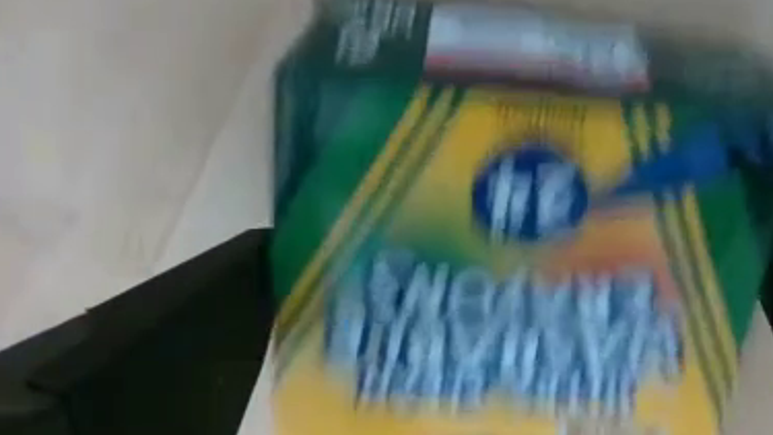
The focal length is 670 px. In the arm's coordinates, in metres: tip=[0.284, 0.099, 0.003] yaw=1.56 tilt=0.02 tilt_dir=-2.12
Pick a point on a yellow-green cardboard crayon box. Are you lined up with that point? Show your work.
Yellow-green cardboard crayon box: at (534, 159)
Going straight down, the gripper lands at: (522, 260)
Gap right in the picture ≈ 0.000 m
Gap up in the picture ≈ 0.025 m
Picture right, in the arm's axes = (cos(yaw), sin(yaw)) = (cos(1.56), sin(1.56)) = (0.011, 1.000)
Picture up, in the arm's axes = (-sin(yaw), cos(yaw)) = (-1.000, 0.011)
Move = gap right × picture right + gap up × picture up = 0.000 × (0.011, 1.000) + 0.025 × (-1.000, 0.011) = (-0.025, 0.000) m
Target = tip + move = (0.284, 0.099) + (-0.025, 0.000) = (0.259, 0.099) m
Distance to move = √((-0.025)² + 0.000²) = 0.025 m
Lined up (within 0.02 m)? 0.025 ≥ 0.02, so no
